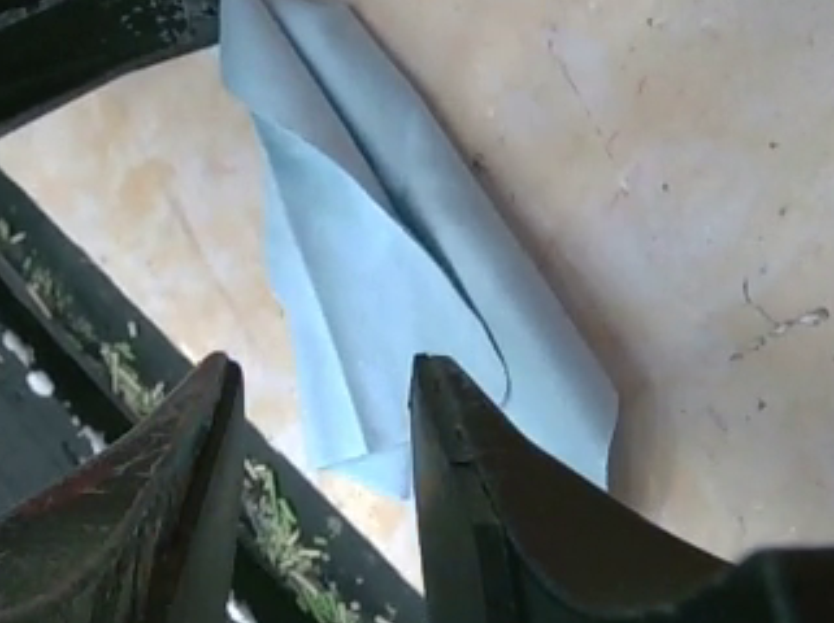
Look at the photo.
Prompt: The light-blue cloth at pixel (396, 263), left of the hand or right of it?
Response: right

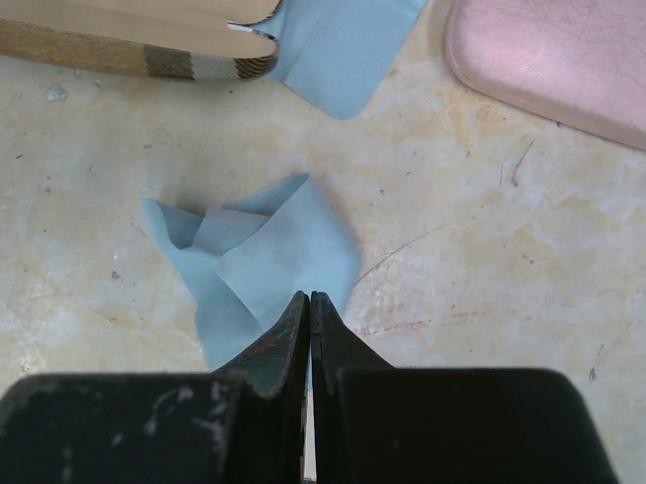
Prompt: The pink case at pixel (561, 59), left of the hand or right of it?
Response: right

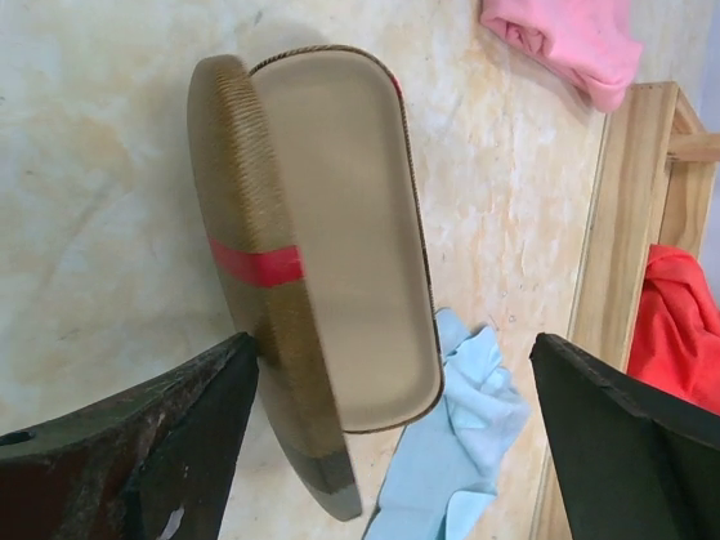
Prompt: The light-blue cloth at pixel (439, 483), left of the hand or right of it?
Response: right

